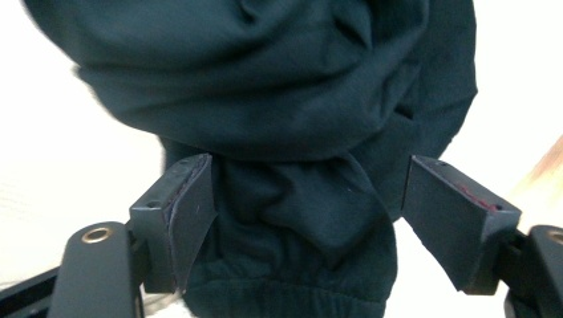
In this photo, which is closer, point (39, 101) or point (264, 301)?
point (264, 301)

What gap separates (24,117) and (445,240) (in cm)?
22.3

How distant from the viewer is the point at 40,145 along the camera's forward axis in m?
0.165

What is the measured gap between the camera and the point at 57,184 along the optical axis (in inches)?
6.18

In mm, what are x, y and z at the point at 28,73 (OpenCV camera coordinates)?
(-159, -54, 179)

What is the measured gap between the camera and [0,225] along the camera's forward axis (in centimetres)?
14.6

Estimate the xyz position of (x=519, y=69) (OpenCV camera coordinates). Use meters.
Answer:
(0.177, -0.067, 0.213)

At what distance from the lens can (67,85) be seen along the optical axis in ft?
0.592

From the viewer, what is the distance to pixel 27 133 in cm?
16.6

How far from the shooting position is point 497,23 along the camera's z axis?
0.228 meters

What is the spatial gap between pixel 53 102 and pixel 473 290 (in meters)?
0.225

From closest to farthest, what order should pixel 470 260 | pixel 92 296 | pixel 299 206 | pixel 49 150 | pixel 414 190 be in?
pixel 92 296 → pixel 470 260 → pixel 414 190 → pixel 299 206 → pixel 49 150

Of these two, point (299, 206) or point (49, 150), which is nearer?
point (299, 206)

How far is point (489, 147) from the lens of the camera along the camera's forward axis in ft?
0.604

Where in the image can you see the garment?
(279, 80)

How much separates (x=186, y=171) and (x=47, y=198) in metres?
0.120

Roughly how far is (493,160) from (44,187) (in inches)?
10.40

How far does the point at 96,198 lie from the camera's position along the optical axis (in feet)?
0.512
